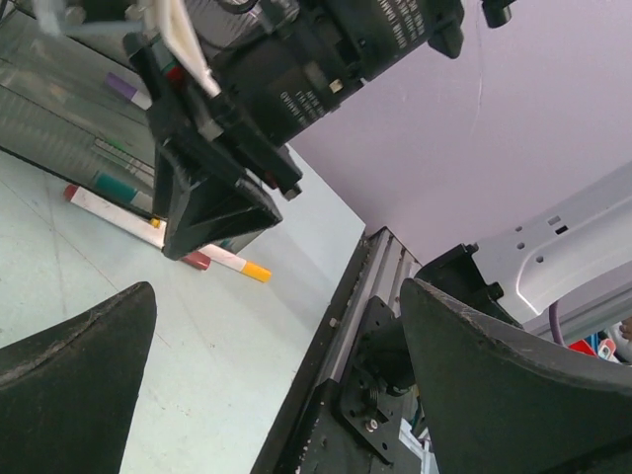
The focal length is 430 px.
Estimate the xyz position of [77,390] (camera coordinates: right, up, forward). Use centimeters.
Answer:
(-5.2, -3.4, 8.9)

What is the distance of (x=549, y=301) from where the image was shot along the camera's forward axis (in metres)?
0.350

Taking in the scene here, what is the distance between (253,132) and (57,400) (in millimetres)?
141

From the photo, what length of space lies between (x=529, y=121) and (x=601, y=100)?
0.083 m

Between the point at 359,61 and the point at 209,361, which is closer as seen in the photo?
the point at 359,61

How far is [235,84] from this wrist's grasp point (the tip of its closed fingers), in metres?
0.105

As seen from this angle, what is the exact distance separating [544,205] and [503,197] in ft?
0.188

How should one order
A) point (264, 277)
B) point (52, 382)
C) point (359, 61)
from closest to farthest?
point (52, 382), point (359, 61), point (264, 277)

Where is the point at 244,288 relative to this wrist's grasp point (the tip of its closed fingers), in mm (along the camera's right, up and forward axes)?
(-51, -28, 228)

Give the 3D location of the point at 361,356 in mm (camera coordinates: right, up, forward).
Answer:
(44, -117, 419)

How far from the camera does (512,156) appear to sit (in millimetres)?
630

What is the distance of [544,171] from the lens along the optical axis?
626 mm

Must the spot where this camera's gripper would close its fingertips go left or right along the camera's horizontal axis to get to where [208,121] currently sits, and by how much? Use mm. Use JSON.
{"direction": "left", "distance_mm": 31}

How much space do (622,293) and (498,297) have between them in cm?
41.3

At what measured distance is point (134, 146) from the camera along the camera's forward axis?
38.3cm

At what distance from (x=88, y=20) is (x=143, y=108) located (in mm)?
296

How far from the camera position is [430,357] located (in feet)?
0.400

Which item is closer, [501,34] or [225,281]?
[225,281]

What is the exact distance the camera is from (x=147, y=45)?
0.194 meters

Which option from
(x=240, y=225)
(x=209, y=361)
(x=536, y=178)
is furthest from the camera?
(x=536, y=178)

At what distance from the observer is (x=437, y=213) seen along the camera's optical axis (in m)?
0.691

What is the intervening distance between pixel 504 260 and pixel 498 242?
0.059ft

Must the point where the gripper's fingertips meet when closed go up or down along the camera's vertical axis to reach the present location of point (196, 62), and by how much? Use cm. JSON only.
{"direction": "up", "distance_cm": 9.3}

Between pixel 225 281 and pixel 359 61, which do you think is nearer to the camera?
pixel 359 61

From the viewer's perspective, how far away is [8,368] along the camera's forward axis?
0.071 m

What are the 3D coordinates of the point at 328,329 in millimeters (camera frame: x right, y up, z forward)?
(12, -95, 438)

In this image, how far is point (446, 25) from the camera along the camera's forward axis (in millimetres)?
202
